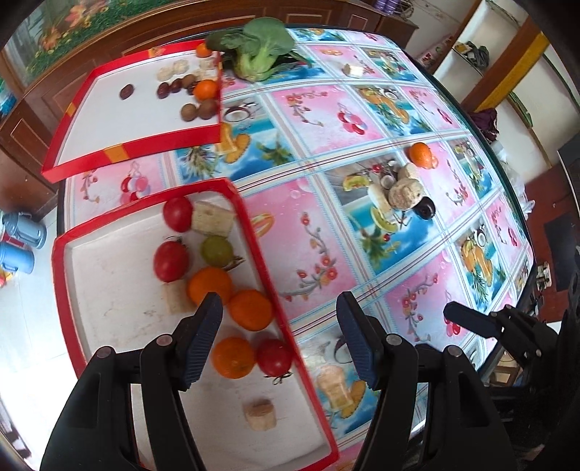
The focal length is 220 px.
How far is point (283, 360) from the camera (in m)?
0.157
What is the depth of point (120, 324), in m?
0.160
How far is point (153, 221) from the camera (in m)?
0.194
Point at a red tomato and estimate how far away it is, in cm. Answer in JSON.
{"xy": [178, 210], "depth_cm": 17.5}
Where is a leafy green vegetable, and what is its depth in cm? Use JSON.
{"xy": [250, 51], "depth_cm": 22.2}
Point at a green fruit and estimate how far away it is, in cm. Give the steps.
Pixel: (216, 247)
Edge pixels: (206, 238), (227, 264)
Span in the image = sqrt((227 - 206)**2 + (264 - 238)**2) = 33 px
Real span ~ 2.8 cm
Depth = focal length * real span / span in the image = 220 * 2.8 / 33 = 18.7 cm
